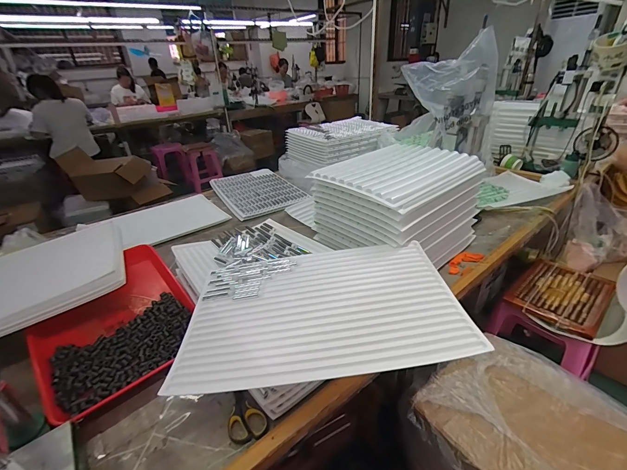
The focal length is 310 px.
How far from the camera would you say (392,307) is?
0.574 m

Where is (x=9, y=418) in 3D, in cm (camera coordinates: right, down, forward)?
(-46.9, 28.4, 47.0)

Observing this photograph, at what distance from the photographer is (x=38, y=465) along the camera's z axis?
451mm

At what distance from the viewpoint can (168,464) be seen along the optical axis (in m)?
0.487

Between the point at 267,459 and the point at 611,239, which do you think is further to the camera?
the point at 611,239

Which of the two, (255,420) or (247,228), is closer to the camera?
(255,420)

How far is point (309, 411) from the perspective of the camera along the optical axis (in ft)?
1.734

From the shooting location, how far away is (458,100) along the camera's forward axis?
3.075 feet

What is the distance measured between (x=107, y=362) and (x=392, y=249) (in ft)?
2.160

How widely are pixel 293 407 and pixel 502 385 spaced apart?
0.582 metres

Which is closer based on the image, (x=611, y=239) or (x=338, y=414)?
(x=338, y=414)

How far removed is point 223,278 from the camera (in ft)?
2.281

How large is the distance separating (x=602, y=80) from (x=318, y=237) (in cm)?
126.7

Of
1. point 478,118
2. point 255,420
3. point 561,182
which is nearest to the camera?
point 255,420

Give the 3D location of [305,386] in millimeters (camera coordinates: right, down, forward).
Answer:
(-16, 284, 570)

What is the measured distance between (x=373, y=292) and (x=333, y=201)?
1.028 feet

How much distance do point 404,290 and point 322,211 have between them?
1.238ft

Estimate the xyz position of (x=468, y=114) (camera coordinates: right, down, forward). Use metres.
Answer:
(0.488, -0.378, 0.962)

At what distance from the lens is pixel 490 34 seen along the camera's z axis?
85.0 centimetres

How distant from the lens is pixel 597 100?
1166mm

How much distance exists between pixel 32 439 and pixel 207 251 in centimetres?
48.8

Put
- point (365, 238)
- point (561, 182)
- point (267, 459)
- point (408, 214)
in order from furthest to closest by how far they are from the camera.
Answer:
1. point (561, 182)
2. point (365, 238)
3. point (408, 214)
4. point (267, 459)

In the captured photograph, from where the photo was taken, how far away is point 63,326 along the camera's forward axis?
0.673 metres
